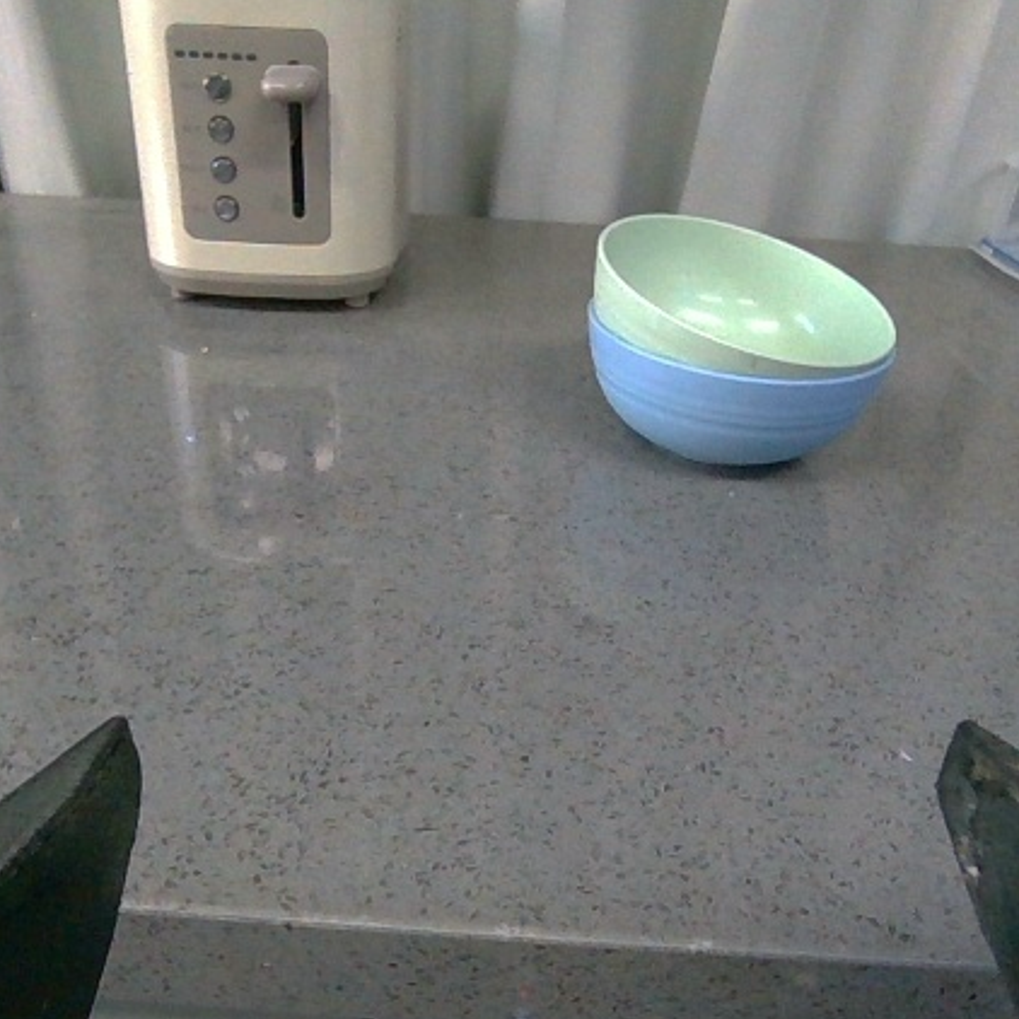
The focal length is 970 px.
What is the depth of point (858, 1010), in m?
0.230
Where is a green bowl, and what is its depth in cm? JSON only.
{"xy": [713, 295], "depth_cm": 48.1}
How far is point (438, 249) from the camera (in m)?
0.706
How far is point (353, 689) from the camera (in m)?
0.295
